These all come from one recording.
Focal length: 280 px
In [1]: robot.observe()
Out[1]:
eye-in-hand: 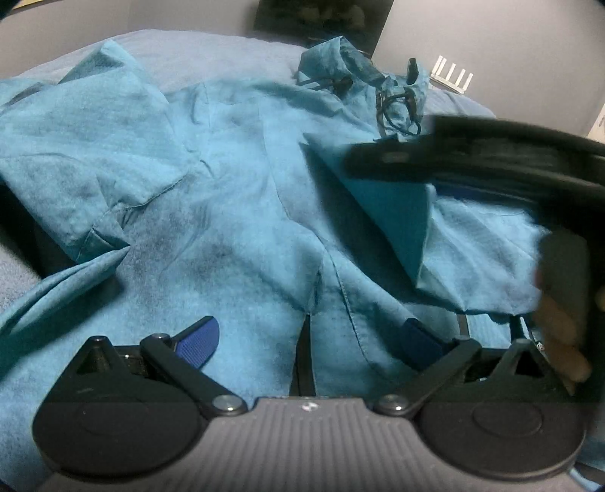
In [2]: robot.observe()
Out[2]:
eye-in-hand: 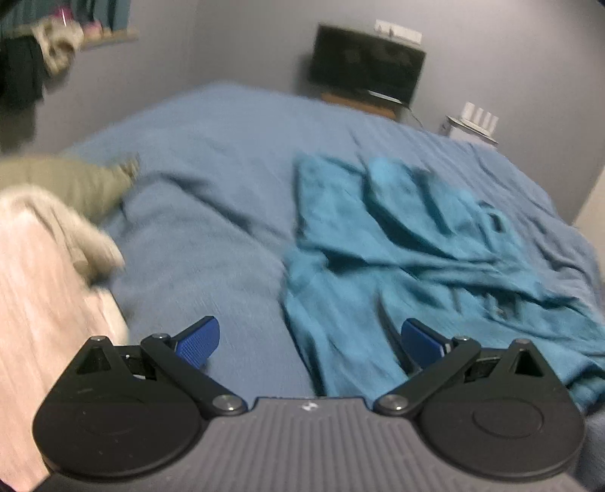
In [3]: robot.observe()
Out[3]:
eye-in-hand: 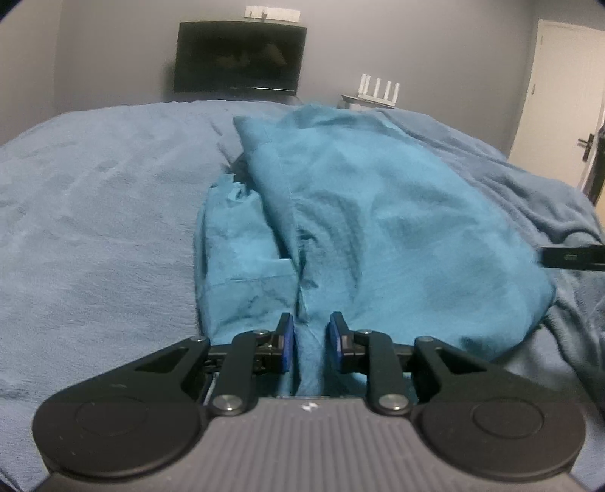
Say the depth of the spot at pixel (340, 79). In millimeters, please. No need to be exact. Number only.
1460
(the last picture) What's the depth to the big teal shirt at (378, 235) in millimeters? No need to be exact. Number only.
187
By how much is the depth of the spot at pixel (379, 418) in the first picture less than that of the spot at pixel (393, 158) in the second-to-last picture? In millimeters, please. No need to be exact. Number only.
789
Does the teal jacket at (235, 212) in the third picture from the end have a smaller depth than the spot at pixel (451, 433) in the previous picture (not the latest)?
No
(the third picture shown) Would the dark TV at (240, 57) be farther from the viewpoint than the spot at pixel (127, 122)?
Yes
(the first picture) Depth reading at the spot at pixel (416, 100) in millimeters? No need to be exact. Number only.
466
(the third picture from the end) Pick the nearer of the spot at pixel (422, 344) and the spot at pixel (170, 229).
spot at pixel (422, 344)
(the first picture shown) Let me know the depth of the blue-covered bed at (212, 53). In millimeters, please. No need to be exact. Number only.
540
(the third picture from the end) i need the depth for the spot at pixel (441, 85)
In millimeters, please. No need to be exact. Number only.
1533
